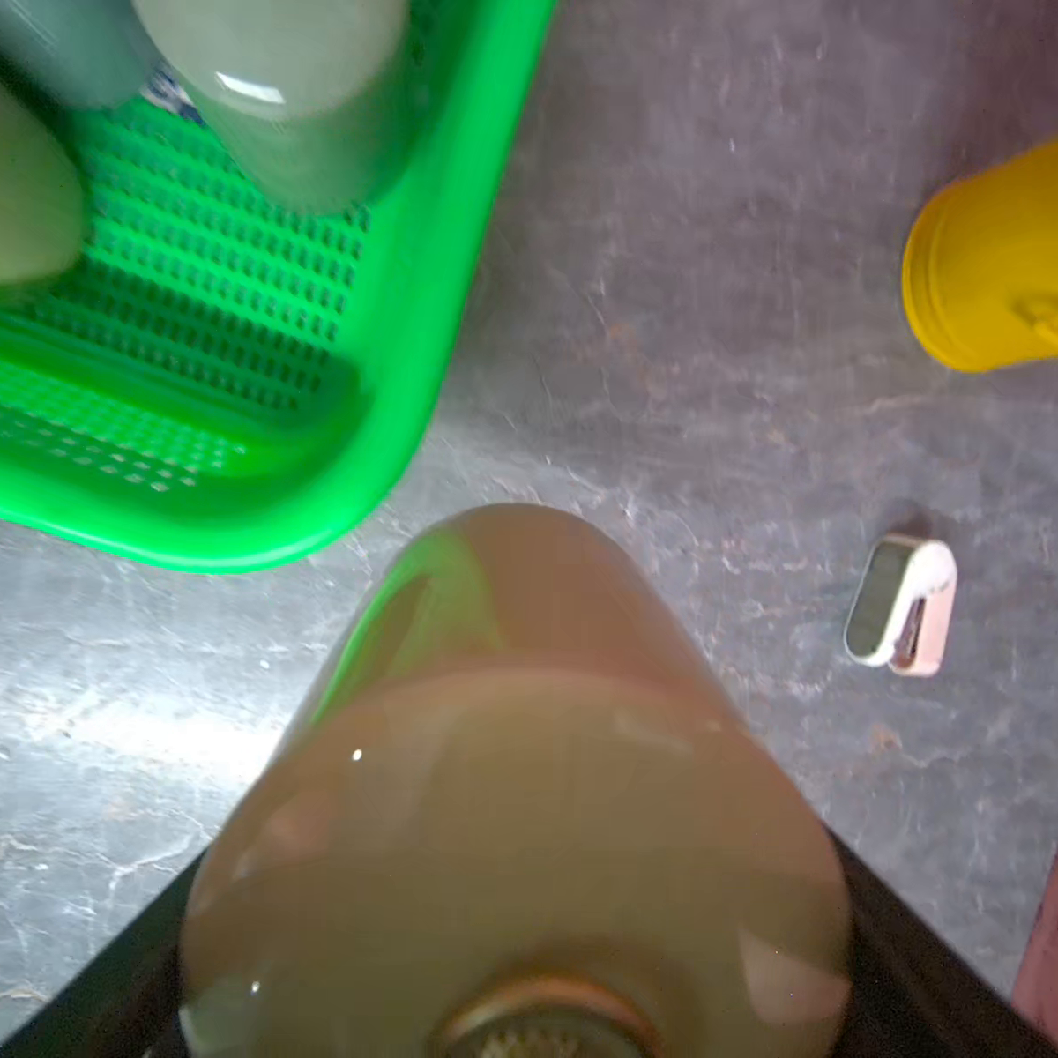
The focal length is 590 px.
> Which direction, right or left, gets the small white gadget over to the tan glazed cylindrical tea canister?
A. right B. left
B
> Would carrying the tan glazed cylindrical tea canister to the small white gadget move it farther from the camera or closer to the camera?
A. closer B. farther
B
